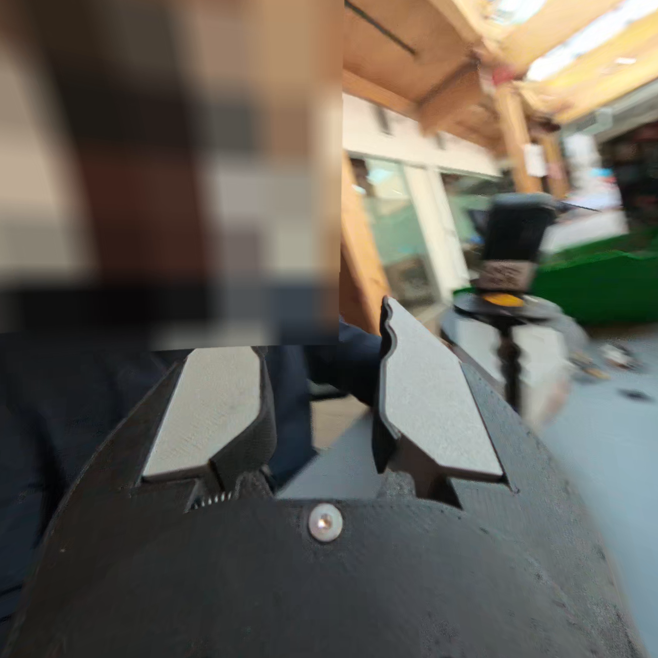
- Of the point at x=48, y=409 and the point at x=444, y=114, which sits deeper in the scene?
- The point at x=444, y=114
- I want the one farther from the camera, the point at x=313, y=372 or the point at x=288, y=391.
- The point at x=313, y=372
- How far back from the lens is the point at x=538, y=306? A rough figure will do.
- 23 centimetres
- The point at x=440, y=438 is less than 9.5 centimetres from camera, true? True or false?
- True
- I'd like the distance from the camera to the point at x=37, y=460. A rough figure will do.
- 25 centimetres
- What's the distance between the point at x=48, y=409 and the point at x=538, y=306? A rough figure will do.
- 42 centimetres
